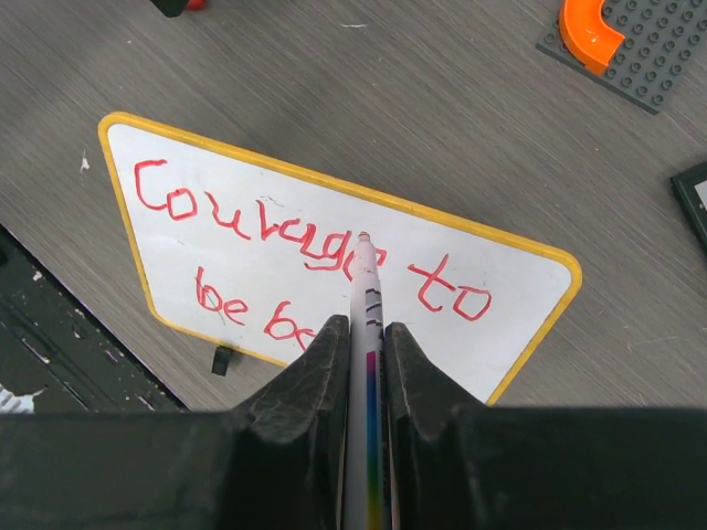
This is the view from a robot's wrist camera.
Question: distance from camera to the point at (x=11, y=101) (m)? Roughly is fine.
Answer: 0.49 m

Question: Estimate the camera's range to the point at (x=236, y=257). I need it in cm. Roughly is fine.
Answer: 34 cm

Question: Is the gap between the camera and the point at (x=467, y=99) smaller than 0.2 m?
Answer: no

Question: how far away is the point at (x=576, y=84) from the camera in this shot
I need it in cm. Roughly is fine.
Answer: 43 cm

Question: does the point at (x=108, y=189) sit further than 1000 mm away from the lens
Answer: no

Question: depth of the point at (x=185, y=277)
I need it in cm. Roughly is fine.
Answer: 38 cm

